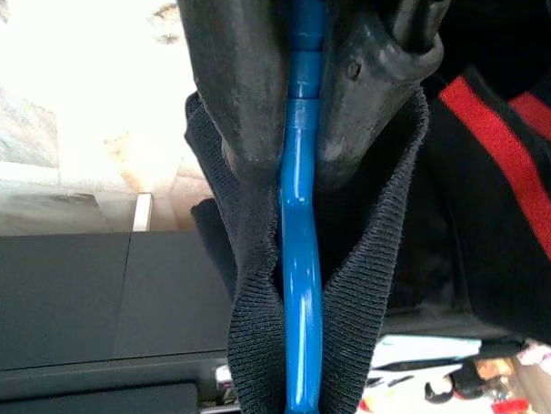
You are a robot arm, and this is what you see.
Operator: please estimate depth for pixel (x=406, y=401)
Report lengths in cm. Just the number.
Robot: 98.3
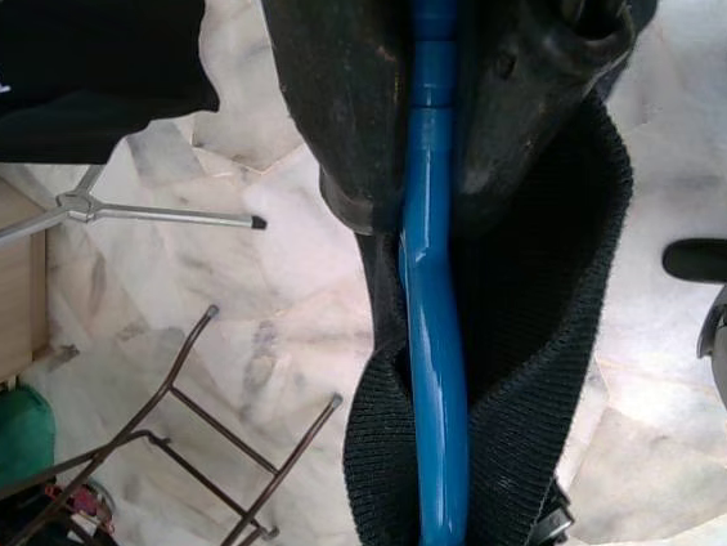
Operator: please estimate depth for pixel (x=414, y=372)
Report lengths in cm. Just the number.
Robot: 8.5
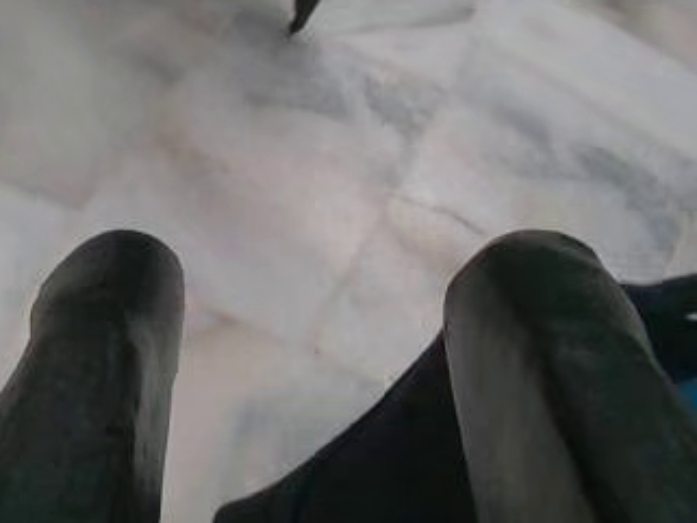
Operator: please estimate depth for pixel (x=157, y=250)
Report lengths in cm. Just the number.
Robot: 10.1
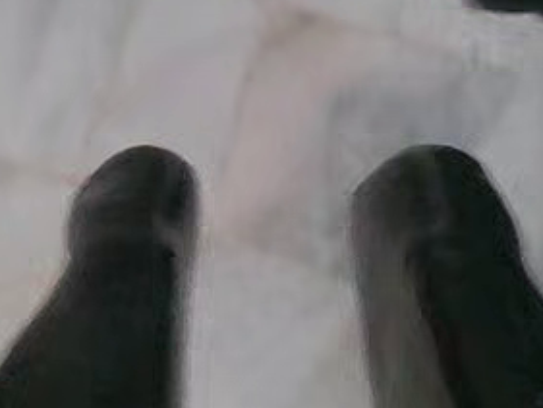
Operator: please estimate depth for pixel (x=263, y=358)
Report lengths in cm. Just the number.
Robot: 69.8
